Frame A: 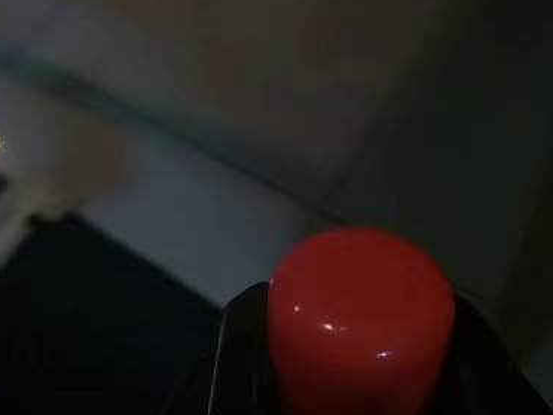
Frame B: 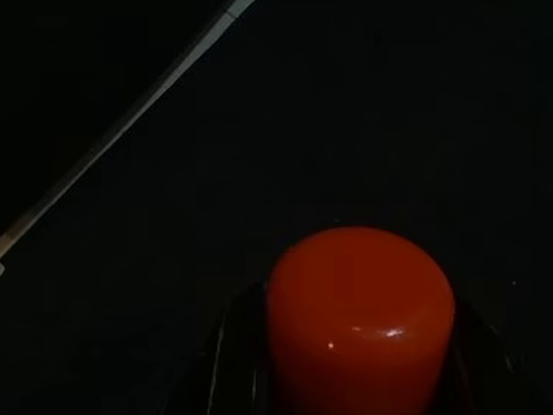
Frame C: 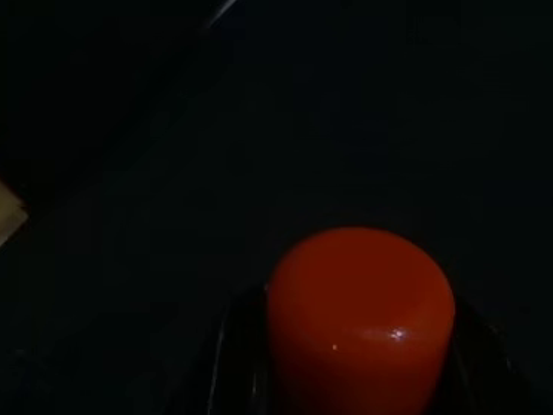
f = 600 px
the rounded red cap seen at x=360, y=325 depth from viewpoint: 0.072 m
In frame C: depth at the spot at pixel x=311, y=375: 0.073 m
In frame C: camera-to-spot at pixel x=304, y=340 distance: 0.073 m
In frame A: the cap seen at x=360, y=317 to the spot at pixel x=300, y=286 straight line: 0.009 m
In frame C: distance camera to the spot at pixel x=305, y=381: 0.074 m
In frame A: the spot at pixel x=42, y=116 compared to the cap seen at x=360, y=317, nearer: the cap seen at x=360, y=317
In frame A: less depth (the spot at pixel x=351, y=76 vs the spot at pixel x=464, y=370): the spot at pixel x=464, y=370
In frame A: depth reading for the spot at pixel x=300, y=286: 0.074 m
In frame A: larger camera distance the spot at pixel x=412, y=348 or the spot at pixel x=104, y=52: the spot at pixel x=104, y=52
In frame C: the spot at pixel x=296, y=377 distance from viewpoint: 0.075 m
